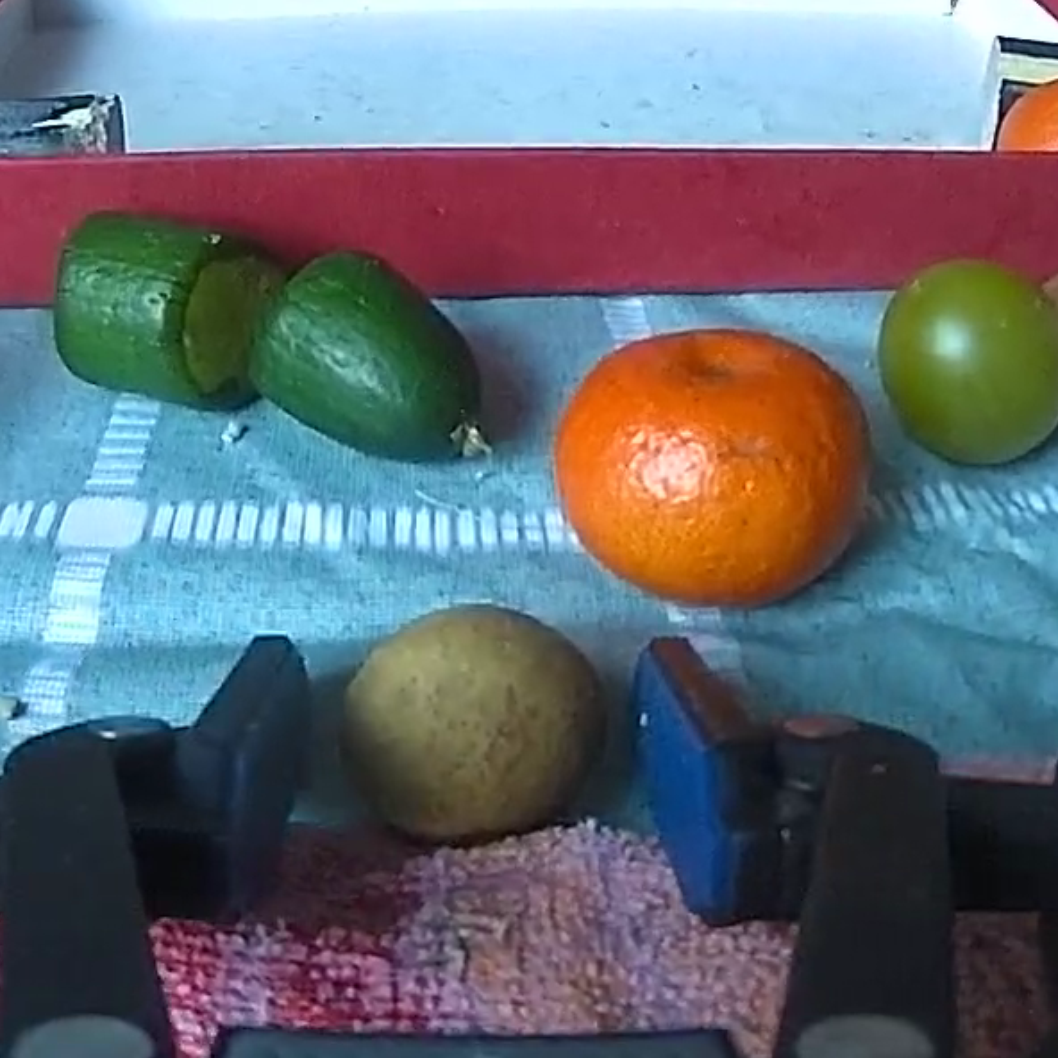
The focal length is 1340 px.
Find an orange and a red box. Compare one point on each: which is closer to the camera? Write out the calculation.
Orange: pixel (708, 460), depth ≈ 17.4 cm
Red box: pixel (758, 72), depth ≈ 37.4 cm
Depths: 17.4 < 37.4
Closer to the camera: orange
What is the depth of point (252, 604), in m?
0.187
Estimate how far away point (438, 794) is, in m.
0.136
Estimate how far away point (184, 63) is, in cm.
36.8
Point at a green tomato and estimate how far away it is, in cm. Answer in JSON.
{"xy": [976, 347], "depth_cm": 20.4}
